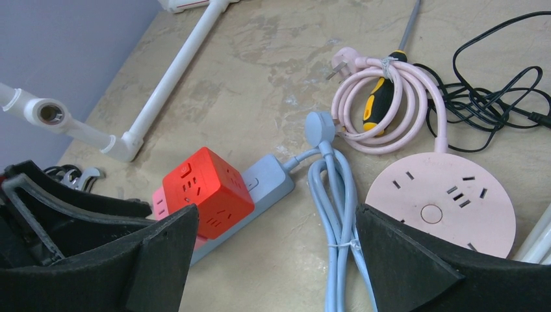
If grasping right here misses the red cube socket, should the retry be further to the left or right in the camera view? -> left
If I slice the image with a vertical cut through the gripper, which piece, left or right, would not contain the red cube socket? -> right
